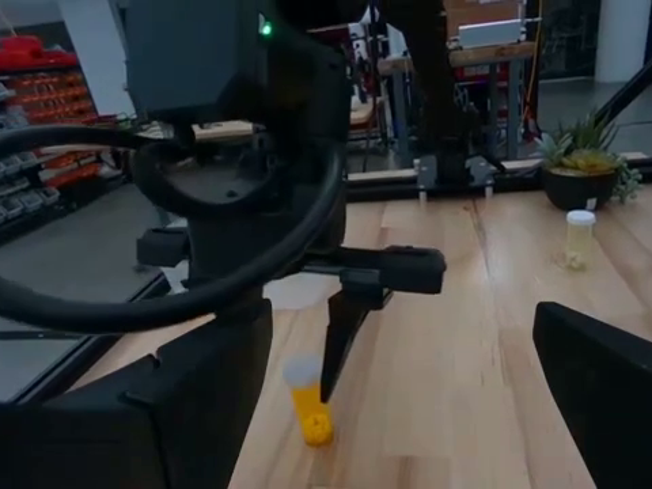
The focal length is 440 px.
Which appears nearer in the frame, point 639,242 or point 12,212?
point 639,242

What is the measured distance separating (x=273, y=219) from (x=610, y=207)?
0.574 metres

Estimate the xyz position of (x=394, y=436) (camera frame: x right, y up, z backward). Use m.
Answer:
(0.048, -0.134, -0.300)

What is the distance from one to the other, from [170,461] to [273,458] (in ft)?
0.872

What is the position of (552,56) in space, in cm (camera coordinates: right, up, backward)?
(264.4, 220.3, -487.4)

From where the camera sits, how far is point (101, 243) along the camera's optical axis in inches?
134.59

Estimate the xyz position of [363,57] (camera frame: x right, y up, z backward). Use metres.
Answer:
(0.219, 1.063, -2.498)

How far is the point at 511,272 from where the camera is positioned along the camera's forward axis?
47.0 cm

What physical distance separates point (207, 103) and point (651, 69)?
2.276ft

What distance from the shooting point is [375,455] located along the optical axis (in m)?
0.289

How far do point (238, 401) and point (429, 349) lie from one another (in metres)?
0.316

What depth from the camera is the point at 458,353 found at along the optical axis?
0.365 meters

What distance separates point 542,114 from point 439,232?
4.040m

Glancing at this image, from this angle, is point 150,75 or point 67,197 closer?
point 150,75

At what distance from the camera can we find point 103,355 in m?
0.475

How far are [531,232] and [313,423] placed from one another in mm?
396

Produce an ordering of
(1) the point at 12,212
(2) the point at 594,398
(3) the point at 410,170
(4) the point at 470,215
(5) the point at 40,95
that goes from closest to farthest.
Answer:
(2) the point at 594,398 → (4) the point at 470,215 → (3) the point at 410,170 → (1) the point at 12,212 → (5) the point at 40,95

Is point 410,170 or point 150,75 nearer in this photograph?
point 150,75

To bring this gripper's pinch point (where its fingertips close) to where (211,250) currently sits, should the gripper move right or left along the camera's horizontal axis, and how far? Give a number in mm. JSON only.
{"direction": "left", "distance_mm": 72}

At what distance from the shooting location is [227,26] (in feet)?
0.546

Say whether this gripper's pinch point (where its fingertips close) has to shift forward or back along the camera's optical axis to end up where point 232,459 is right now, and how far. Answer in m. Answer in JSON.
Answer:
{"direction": "back", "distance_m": 0.021}

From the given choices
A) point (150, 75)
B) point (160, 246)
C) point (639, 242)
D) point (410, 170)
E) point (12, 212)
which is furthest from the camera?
point (12, 212)

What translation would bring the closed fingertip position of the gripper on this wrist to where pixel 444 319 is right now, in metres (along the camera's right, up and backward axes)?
(0.093, -0.052, -0.306)

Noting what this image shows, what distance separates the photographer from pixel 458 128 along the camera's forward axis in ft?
2.169

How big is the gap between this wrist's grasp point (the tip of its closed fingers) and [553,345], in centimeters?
3.3

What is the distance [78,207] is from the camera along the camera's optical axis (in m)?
4.383

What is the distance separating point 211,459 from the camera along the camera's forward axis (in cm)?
7.7
